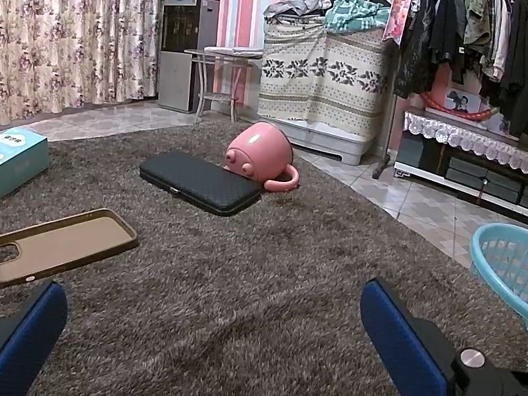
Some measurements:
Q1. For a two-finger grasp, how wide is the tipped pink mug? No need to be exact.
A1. 99 millimeters.

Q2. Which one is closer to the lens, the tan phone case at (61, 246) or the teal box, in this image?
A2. The tan phone case.

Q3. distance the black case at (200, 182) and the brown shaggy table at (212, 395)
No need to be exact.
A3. 285 millimeters.

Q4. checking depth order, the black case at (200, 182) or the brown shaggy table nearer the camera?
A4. The brown shaggy table.

